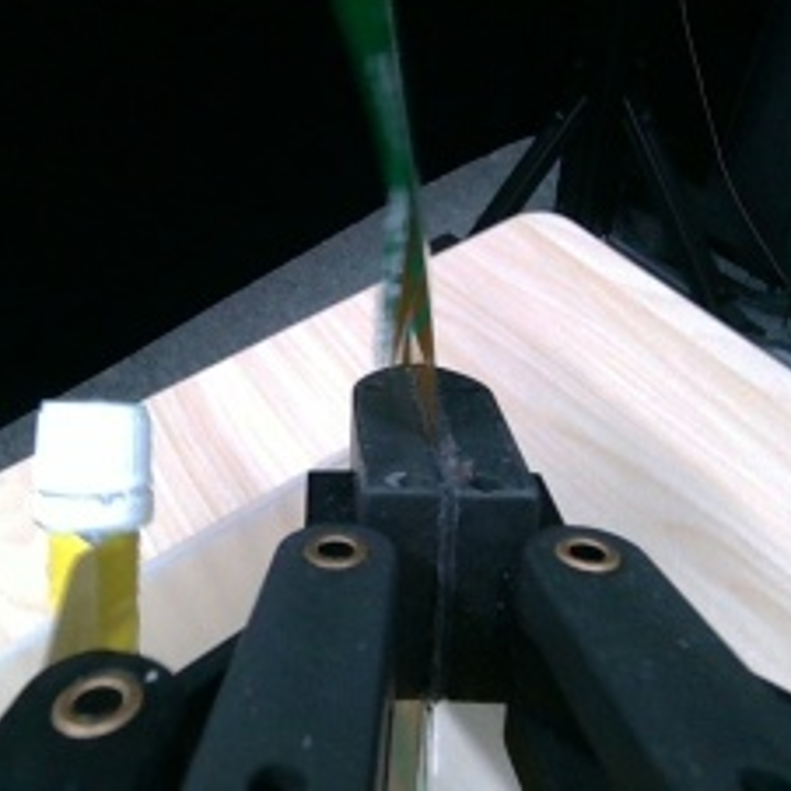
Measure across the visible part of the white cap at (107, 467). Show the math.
Real span ≈ 1.9 cm
Endpoints: (33, 467), (148, 467)
Span in pixels = 148 − 33 = 115 px
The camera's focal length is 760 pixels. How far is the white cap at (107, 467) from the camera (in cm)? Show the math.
Depth = focal length × real span ÷ span in pixels = 760 × 1.9 ÷ 115 = 12.6 cm
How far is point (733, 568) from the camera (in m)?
0.308
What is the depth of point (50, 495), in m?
0.128
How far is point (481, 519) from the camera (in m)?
0.079
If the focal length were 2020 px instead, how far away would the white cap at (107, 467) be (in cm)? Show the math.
Depth = focal length × real span ÷ span in pixels = 2020 × 1.9 ÷ 115 = 33.4 cm
